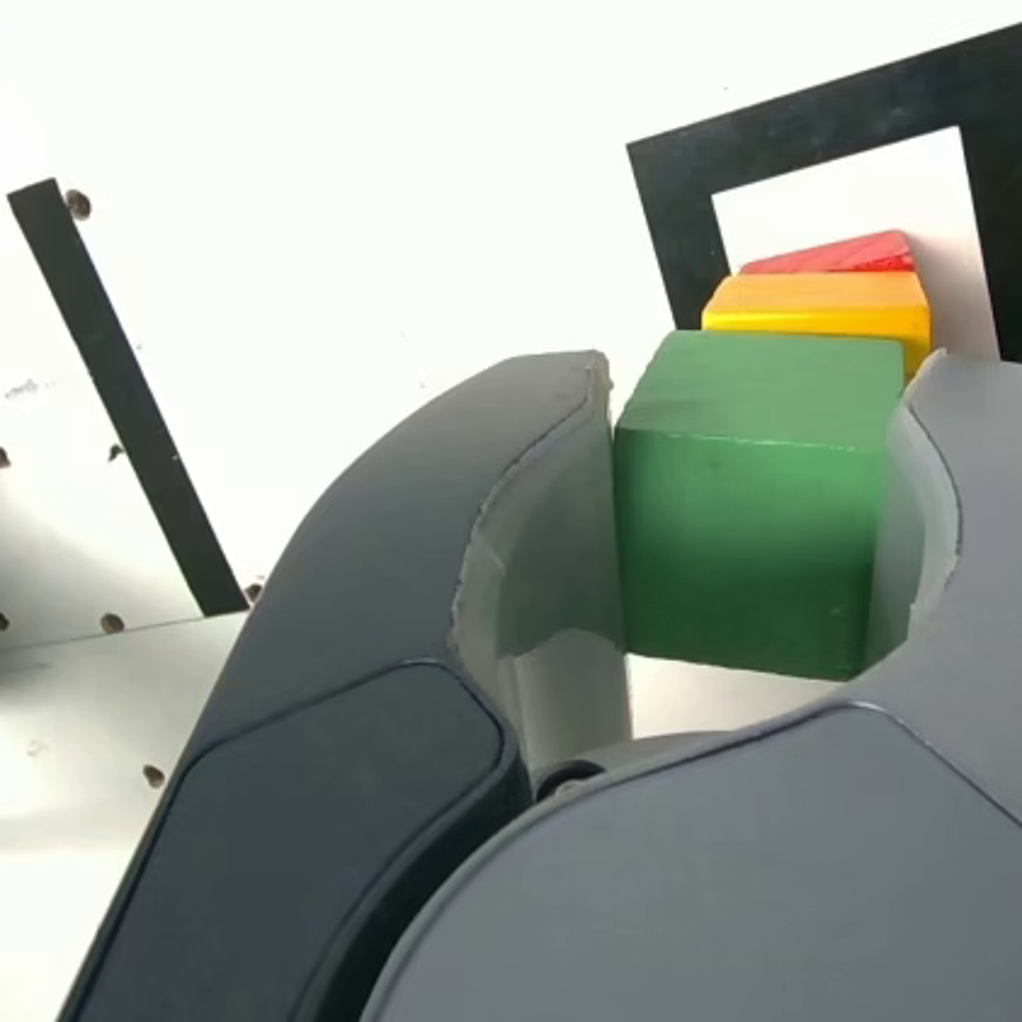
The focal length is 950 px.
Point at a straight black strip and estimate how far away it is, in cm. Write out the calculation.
Pixel: (40, 209)
Edges: (30, 187), (227, 612)
Size in the image = sqrt((227 - 30)^2 + (612 - 187)^2) = 468 px
Actual size ≈ 14.9 cm
Distance from the camera = focal length * actual size / size in the image = 950 * 14.9 / 468 = 30.2 cm
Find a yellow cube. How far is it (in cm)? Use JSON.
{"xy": [860, 314], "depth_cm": 16.7}
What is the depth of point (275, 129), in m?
0.263
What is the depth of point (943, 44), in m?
0.220
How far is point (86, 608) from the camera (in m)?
0.340
